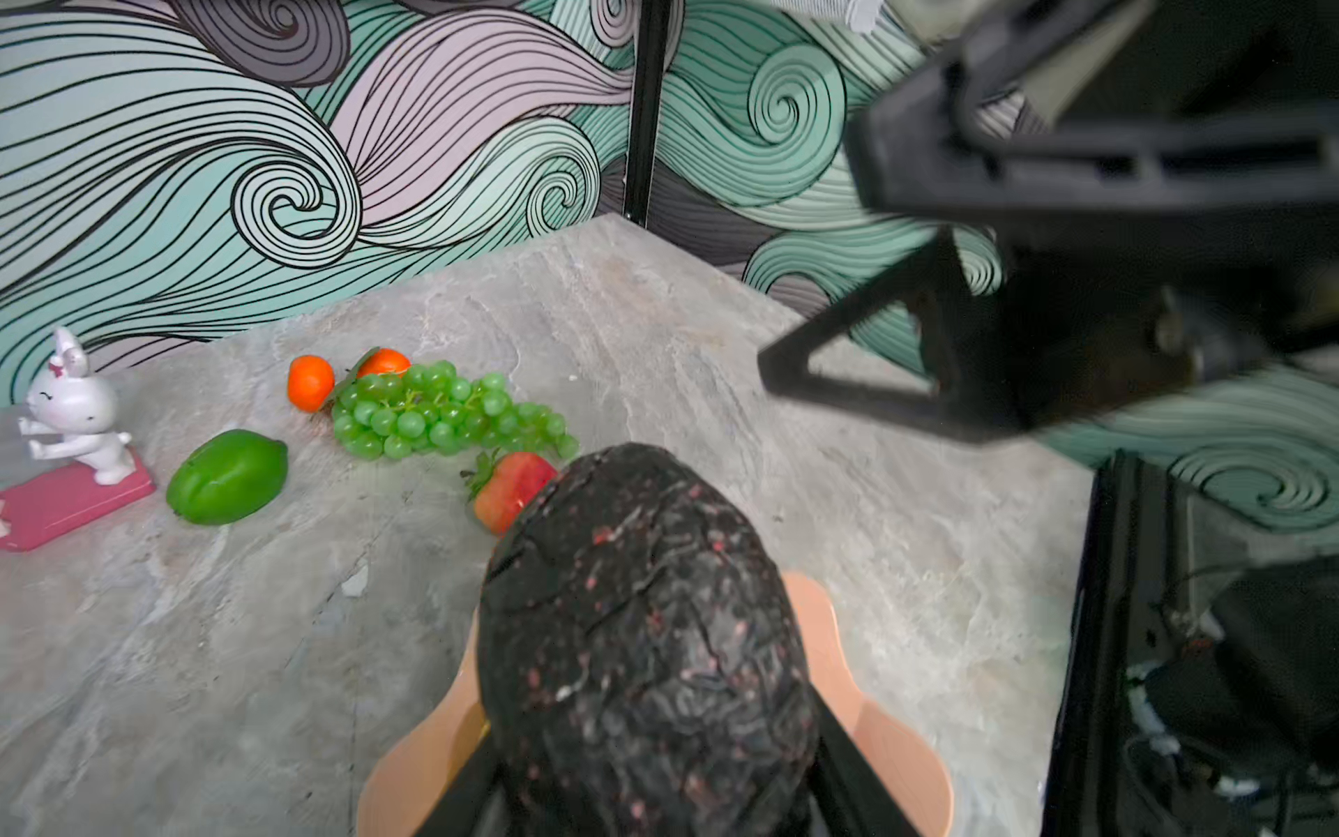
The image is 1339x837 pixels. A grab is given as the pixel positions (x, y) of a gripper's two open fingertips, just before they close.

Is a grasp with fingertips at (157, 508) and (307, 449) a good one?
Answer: Yes

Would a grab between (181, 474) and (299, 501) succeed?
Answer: Yes

